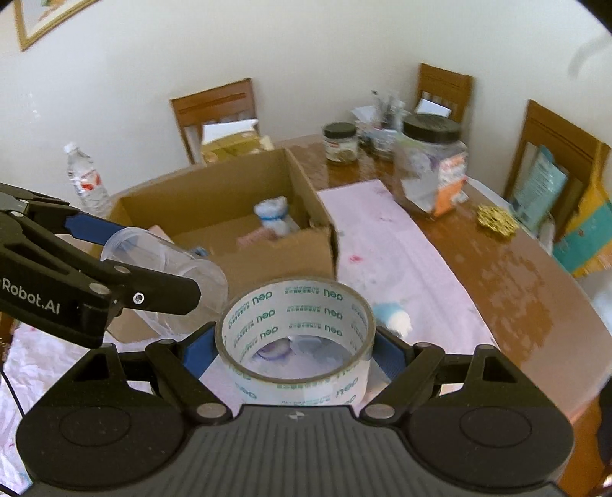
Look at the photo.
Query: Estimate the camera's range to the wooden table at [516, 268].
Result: 0.309 m.
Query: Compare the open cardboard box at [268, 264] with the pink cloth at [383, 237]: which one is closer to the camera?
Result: The open cardboard box.
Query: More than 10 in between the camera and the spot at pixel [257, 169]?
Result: Yes.
